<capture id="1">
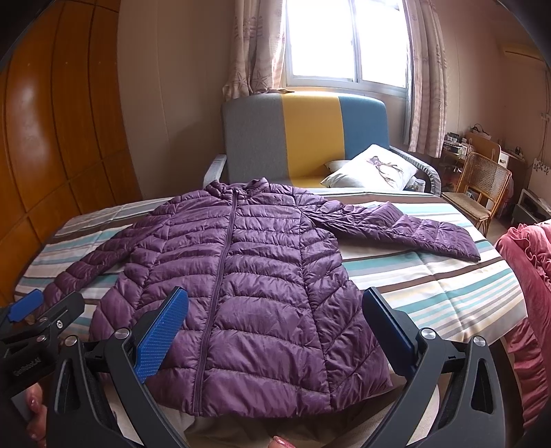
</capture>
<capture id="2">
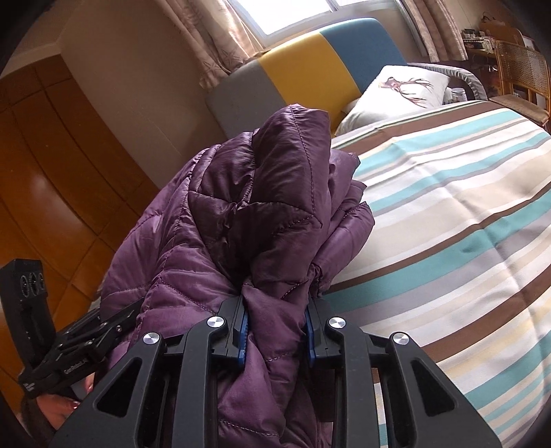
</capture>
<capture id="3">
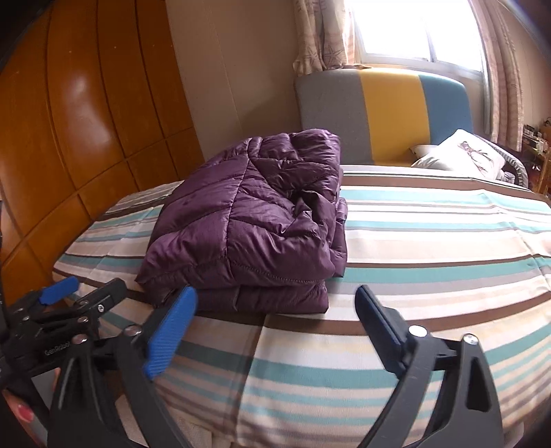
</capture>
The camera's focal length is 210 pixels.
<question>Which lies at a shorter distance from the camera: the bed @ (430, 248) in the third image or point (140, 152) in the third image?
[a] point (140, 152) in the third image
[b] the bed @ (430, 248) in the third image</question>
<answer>b</answer>
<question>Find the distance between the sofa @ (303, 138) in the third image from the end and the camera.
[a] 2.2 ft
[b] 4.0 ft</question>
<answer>b</answer>
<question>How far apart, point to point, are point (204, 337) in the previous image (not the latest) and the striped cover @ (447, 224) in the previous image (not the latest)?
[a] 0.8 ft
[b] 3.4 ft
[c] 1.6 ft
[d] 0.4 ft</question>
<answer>a</answer>
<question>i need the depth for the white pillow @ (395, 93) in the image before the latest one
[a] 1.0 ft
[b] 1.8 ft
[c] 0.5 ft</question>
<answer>b</answer>
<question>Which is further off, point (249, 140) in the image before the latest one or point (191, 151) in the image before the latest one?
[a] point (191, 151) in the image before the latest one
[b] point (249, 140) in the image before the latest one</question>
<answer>a</answer>
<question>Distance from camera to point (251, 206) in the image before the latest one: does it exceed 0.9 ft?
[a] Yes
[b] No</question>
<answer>b</answer>
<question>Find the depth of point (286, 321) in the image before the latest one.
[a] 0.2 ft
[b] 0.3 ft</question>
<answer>b</answer>
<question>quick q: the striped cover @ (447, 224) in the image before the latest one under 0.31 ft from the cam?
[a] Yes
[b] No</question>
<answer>b</answer>
